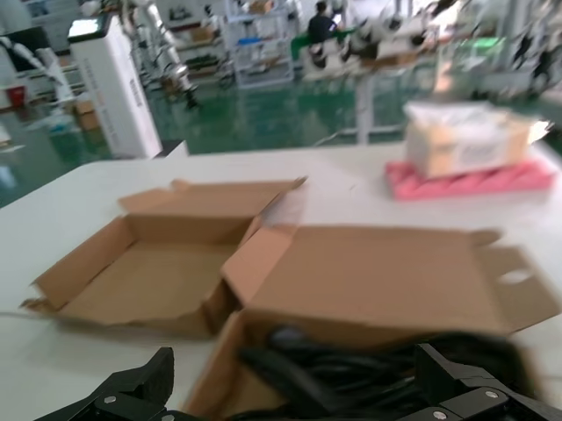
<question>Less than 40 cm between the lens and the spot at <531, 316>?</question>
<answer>Yes</answer>
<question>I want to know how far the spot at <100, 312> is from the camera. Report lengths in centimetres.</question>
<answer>42.6 cm</answer>
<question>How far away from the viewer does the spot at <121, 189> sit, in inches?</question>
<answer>32.0 in</answer>
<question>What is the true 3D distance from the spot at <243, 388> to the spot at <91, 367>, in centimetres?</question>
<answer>18.0 cm</answer>
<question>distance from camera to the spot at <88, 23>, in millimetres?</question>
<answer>2112 mm</answer>
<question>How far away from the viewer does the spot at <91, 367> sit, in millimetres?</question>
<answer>371 mm</answer>
